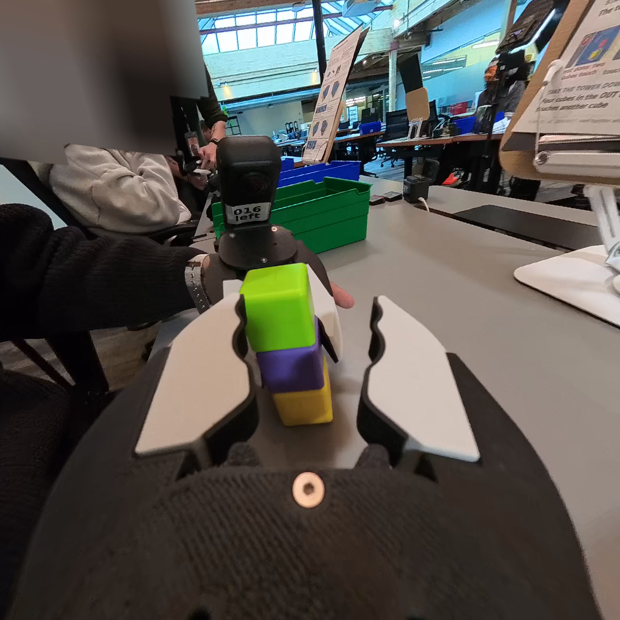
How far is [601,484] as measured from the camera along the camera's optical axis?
0.502 feet

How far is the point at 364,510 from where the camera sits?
0.156ft

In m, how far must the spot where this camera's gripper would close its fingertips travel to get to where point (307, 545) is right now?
0.11

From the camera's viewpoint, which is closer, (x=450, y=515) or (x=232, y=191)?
(x=450, y=515)

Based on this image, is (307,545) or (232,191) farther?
(232,191)

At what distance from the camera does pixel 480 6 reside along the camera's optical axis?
498.0 cm

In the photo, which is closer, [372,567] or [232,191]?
[372,567]

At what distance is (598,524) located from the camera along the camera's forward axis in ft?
0.46

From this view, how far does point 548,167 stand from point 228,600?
36.5 centimetres

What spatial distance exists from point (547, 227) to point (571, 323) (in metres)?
0.28

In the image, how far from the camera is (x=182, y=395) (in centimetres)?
7.4

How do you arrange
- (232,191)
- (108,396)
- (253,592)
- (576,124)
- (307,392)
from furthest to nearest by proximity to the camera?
1. (108,396)
2. (576,124)
3. (232,191)
4. (307,392)
5. (253,592)

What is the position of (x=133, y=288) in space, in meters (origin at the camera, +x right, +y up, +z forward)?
(-0.220, 0.027, 0.325)

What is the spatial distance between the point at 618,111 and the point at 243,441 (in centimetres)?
35.1

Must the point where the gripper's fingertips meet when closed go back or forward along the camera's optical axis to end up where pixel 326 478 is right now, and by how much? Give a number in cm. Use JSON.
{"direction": "back", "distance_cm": 9.3}

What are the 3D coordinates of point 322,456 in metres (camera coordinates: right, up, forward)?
(0.009, -0.108, 0.192)

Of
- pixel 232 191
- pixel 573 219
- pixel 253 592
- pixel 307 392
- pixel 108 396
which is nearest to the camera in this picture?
pixel 253 592

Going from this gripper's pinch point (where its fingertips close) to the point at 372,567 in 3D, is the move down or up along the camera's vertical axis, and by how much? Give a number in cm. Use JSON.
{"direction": "down", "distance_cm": 4.8}

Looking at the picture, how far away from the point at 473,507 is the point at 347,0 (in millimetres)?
7186

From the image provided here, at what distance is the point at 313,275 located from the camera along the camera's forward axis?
235 mm

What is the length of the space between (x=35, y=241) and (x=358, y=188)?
491 mm

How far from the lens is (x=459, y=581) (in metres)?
0.04

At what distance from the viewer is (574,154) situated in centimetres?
22.5

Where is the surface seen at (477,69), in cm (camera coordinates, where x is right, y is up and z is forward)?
(308.5, 442.1, 478.4)

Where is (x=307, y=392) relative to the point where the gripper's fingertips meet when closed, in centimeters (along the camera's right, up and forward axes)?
(-0.1, -6.4, 3.4)

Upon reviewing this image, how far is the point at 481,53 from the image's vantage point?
4.94m

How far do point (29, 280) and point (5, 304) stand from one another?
0.115ft
